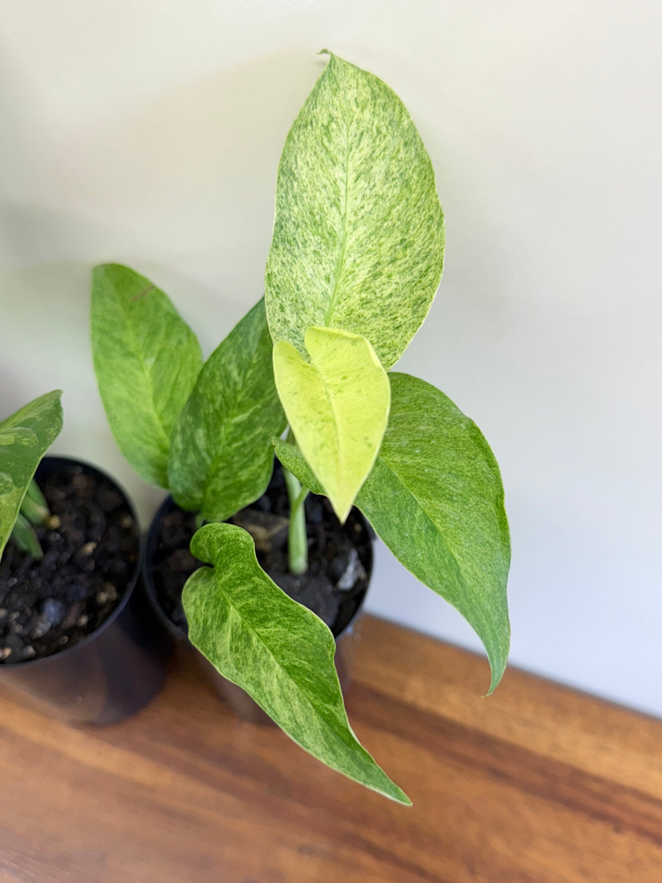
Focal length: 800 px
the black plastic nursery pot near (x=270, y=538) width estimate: 0.134m
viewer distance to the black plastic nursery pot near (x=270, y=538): 0.474m
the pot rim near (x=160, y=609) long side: 0.129m
